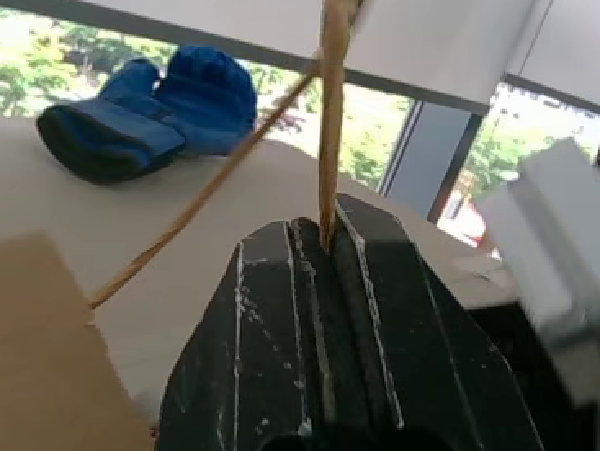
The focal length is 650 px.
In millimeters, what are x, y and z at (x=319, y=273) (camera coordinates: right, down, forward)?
(2, 6, 78)

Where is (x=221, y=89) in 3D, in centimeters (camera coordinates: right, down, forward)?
(-8.7, -15.2, 70.9)

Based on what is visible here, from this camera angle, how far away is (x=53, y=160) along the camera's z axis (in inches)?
21.95

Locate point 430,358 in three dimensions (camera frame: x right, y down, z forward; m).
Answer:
(0.012, 0.012, 0.063)

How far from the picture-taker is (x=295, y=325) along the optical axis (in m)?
0.07

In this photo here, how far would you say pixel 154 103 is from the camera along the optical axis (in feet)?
2.14

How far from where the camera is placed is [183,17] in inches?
34.97

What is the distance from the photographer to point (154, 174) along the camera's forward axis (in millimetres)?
615

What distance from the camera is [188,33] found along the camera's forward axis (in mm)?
905

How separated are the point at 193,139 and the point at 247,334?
0.58 m

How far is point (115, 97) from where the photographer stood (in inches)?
24.33

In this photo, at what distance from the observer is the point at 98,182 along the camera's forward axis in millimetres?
543

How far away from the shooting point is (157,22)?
86.5cm

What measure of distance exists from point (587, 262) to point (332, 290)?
69mm
